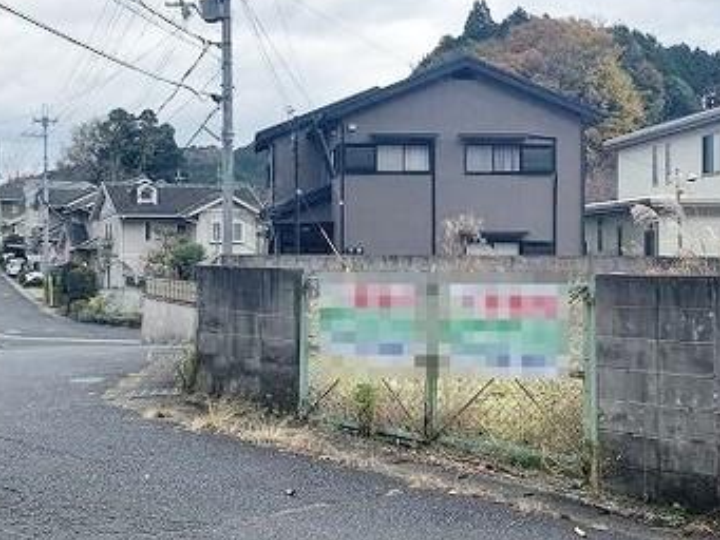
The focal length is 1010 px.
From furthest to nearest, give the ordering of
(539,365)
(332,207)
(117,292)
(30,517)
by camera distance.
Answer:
(117,292)
(332,207)
(539,365)
(30,517)

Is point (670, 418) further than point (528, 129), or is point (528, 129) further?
point (528, 129)

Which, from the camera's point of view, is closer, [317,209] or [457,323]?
[457,323]

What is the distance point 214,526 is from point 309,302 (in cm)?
272

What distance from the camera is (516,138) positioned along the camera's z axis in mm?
27978

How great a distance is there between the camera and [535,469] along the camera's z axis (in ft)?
21.6

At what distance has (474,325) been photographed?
6948 millimetres

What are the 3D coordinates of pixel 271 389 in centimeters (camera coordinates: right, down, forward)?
(-74, 99, 836)

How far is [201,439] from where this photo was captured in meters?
7.81

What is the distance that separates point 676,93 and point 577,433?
46.7 m

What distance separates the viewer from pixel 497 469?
6.69 meters

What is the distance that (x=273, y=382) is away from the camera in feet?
27.3

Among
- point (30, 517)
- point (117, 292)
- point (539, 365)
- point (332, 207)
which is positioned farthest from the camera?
point (117, 292)

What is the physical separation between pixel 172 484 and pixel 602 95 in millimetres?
41928

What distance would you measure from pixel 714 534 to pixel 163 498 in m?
3.09

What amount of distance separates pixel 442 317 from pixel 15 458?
10.4 ft

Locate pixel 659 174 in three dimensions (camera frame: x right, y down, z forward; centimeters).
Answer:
(952, -307, 3268)

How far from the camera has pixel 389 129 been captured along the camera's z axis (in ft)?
90.7

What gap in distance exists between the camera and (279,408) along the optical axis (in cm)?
825

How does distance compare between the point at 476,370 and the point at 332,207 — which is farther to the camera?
the point at 332,207

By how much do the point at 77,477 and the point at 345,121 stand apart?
21523 mm

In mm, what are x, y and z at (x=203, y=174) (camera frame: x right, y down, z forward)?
(-11844, -7279, 75682)

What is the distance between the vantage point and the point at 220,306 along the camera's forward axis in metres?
9.05
